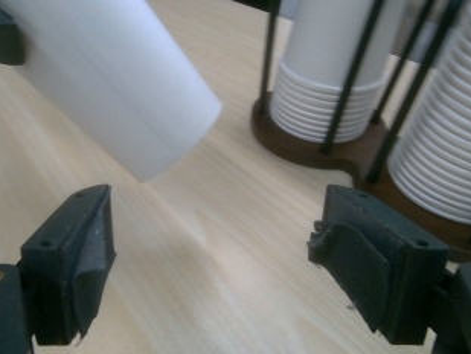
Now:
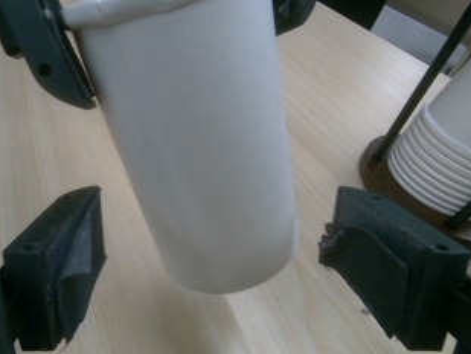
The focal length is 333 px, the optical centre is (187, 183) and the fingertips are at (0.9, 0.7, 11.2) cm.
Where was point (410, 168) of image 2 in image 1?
[284, 112]
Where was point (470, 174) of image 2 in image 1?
[322, 103]
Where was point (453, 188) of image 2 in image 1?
[315, 118]
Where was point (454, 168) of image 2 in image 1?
[311, 102]
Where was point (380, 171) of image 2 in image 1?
[265, 122]
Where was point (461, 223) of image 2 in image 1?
[330, 146]
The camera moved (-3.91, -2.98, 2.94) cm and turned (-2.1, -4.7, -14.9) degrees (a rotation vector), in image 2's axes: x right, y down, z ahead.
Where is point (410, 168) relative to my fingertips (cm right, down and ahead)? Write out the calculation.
Match in image 1: (284, 112)
Lens distortion: small
Corrected for the turn = (284, 112) rotated by (2.1, 4.7, 14.9) degrees = (332, 129)
Disparity in x = 332 − 410 = -78 px
Pixels from centre = 332 − 187 = 145 px
Depth = (focal length × move right − pixels from centre × move ahead) / disparity = (333 × (-3.91) − 145 × 2.94) / (-78) = (-1302.03 − 426.3) / (-78) = -1728.33 / (-78) = 22.2 cm
Right of the camera ≈ 15.1 cm
Down from the camera ≈ -1.0 cm
Offset = (right, down, depth) − fingertips = (15.1, -1.0, 22.2) − (0.9, 0.7, 11.2) = (14.2, -1.7, 11.0) cm
Would closing now pinch that exact spot? no
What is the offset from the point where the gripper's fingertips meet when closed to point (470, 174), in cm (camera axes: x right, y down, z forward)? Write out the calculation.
Match in image 1: (322, 103)
Lens distortion: small
Corrected for the turn = (322, 103) rotated by (2.1, 4.7, 14.9) degrees = (375, 130)
Disparity in x = 375 − 470 = -95 px
Pixels from centre = 375 − 187 = 188 px
Depth = (focal length × move right − pixels from centre × move ahead) / disparity = (333 × (-3.91) − 188 × 2.94) / (-95) = (-1302.03 − 552.72) / (-95) = -1854.75 / (-95) = 19.5 cm
Right of the camera ≈ 16.8 cm
Down from the camera ≈ -0.5 cm
Offset = (right, down, depth) − fingertips = (16.8, -0.5, 19.5) − (0.9, 0.7, 11.2) = (15.9, -1.2, 8.3) cm
Would closing now pinch that exact spot? no
